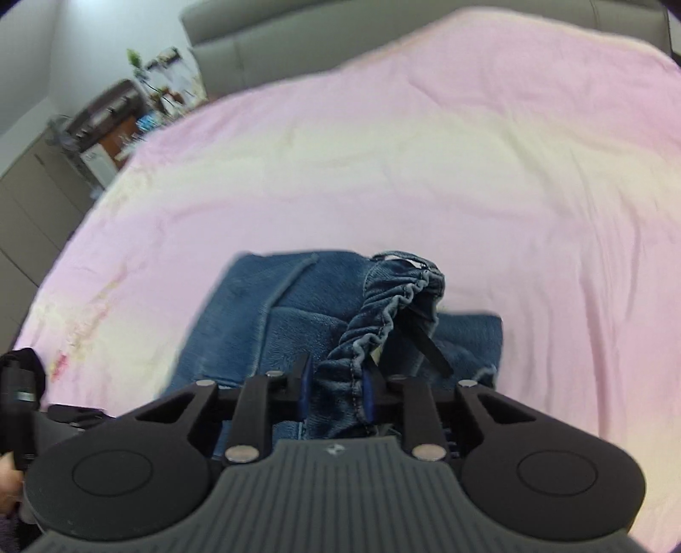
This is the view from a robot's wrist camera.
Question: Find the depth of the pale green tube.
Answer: Not found.

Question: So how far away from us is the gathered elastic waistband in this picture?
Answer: 5.5in.

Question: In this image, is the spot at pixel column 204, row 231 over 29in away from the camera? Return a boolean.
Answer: False

